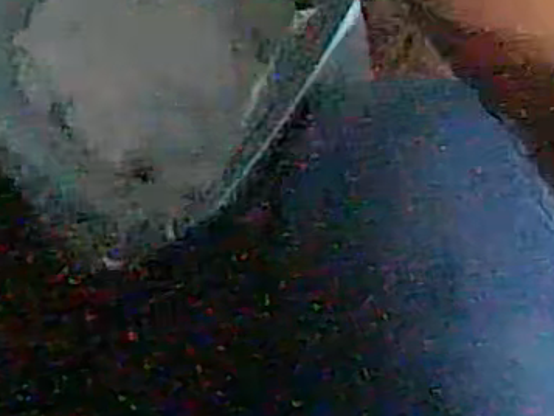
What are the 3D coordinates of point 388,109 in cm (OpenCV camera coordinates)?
(5.5, -4.9, 47.3)

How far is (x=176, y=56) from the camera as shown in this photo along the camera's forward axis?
62.0cm

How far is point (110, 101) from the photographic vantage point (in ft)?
2.082

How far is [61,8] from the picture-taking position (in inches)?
24.64

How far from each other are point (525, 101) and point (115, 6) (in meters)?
0.317

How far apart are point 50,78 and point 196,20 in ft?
0.352

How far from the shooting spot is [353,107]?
0.487 meters

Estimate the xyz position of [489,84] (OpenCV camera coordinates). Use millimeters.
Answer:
(93, -54, 420)

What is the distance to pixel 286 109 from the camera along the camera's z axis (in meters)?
0.513

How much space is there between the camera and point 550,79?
1.280ft

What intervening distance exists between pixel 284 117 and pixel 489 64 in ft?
0.425

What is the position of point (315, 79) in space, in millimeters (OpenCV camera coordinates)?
(20, -67, 500)

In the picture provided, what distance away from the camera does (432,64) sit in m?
0.449

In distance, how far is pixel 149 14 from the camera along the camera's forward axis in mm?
619

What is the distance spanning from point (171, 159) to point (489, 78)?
0.874 ft

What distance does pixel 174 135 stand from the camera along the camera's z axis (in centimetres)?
62.7

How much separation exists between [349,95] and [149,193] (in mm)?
195
